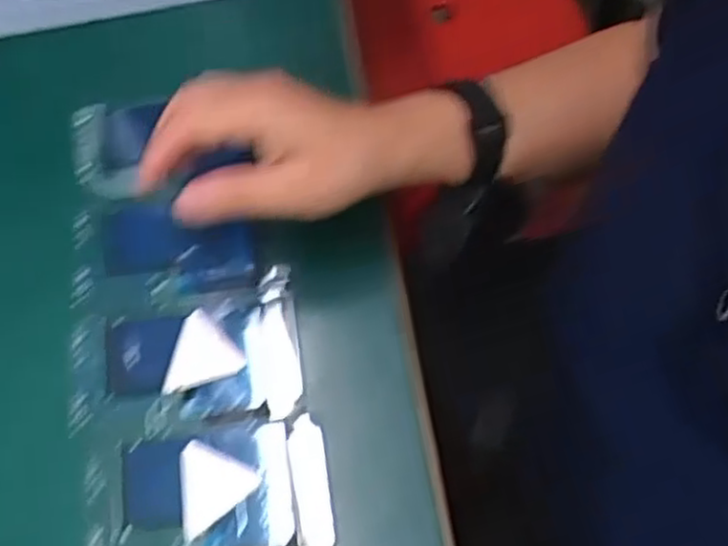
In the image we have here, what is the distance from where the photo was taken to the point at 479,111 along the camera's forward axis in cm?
40.8

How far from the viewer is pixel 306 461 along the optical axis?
1.290ft

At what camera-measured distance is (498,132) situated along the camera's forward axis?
41.0cm

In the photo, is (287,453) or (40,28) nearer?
(287,453)

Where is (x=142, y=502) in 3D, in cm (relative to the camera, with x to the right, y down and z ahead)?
(-11.8, 12.3, 39.2)

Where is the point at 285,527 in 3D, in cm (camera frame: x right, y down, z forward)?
(-4.1, 13.3, 38.3)

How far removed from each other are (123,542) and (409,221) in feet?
0.766

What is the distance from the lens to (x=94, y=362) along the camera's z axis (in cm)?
41.9

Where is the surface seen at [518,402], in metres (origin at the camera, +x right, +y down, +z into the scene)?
(0.106, 0.089, 0.503)

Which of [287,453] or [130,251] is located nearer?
[287,453]

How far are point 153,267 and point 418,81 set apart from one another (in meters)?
0.594

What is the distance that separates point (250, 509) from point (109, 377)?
0.112 m

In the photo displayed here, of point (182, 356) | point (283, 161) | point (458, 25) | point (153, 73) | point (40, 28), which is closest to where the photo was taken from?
point (283, 161)

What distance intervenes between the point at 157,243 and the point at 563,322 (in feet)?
0.831

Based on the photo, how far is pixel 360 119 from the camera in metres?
0.385

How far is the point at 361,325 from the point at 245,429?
8.8cm

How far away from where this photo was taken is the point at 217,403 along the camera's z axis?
410 millimetres

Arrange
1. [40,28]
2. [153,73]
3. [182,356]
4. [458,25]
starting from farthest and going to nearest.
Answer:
[458,25]
[153,73]
[40,28]
[182,356]

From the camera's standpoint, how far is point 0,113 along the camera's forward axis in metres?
0.564

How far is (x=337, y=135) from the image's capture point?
37.7 centimetres

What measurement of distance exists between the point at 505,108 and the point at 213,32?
0.854ft

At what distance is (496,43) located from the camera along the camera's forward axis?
0.989 m

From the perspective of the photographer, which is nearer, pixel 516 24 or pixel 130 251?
pixel 130 251
